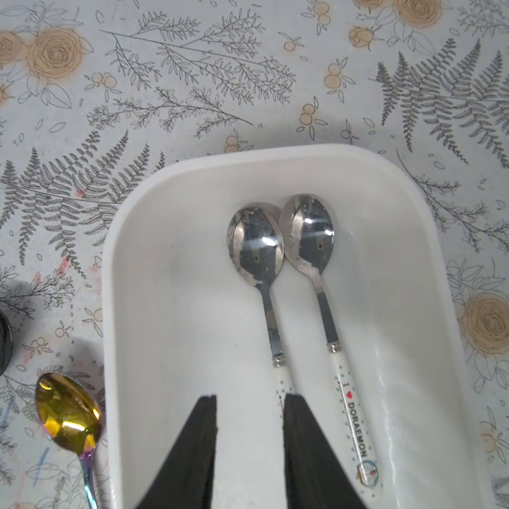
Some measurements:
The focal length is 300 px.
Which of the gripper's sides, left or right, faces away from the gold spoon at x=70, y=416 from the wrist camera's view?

Right

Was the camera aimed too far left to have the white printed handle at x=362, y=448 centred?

Yes

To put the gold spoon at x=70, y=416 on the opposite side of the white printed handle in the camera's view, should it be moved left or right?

Right

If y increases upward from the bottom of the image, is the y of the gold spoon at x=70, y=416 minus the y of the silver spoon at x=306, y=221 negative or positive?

Negative

